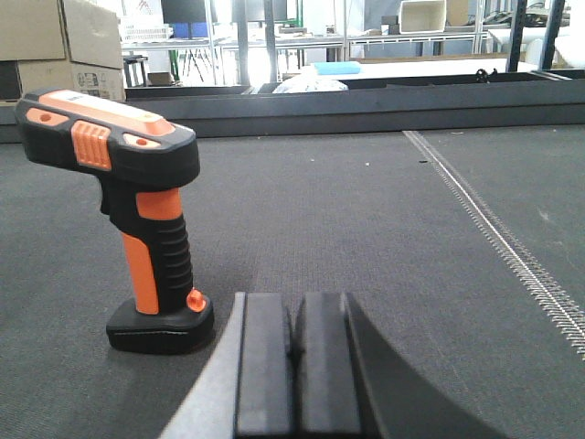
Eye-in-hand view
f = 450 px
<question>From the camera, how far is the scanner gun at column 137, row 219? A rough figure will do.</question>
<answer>30 centimeters.</answer>
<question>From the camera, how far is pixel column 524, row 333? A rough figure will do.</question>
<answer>33 centimeters.</answer>
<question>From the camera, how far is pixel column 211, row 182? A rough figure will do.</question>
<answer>68 centimeters.</answer>
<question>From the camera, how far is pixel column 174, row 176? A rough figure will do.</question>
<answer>28 centimeters.</answer>
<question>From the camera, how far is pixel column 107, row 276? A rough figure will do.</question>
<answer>43 centimeters.</answer>
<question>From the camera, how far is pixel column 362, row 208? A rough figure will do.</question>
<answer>56 centimeters.</answer>
